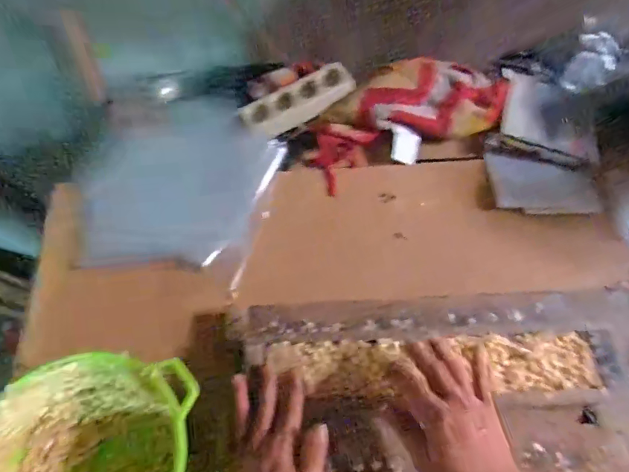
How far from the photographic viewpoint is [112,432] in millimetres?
501

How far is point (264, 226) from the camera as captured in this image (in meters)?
0.641

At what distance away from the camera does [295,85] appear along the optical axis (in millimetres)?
716

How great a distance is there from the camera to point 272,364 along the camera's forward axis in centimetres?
49.5

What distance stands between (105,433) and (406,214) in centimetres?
48.6

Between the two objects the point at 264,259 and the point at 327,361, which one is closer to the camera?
the point at 327,361

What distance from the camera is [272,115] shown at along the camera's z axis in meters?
0.709

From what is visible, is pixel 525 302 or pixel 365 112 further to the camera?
pixel 365 112

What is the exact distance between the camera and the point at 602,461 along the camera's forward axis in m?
0.487

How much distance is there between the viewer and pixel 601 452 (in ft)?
1.611

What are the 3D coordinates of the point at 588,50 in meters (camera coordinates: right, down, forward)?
(0.456, -0.309, 0.727)

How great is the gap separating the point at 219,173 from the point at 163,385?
349 mm

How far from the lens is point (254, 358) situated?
501mm

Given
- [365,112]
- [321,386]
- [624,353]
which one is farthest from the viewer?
[365,112]

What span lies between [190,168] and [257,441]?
0.414 m

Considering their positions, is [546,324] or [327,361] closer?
[327,361]

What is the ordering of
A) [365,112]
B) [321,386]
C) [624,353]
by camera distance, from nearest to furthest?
[321,386] → [624,353] → [365,112]

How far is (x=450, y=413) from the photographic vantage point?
397 mm

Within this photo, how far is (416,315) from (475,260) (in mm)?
140

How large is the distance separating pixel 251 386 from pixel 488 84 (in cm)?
60.2

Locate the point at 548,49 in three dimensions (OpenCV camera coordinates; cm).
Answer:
(40.4, -32.3, 75.5)

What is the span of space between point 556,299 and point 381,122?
35.7 cm

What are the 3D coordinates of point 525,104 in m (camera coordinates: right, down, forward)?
(0.355, -0.220, 0.733)
